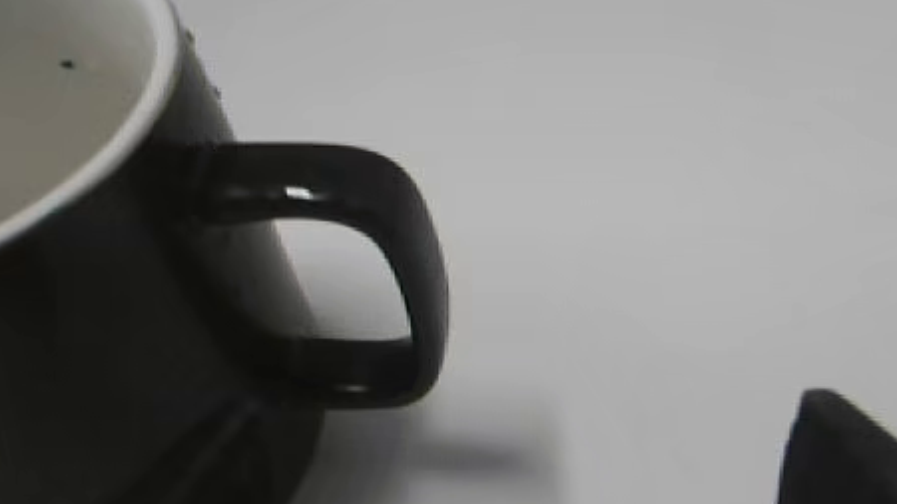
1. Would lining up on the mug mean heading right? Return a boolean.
false
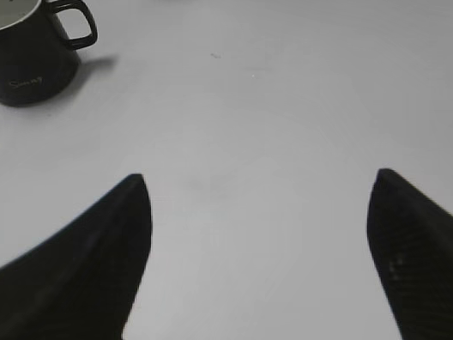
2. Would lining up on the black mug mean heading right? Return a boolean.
false
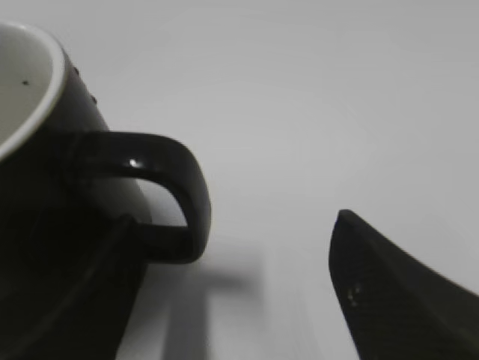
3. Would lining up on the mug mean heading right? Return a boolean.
false
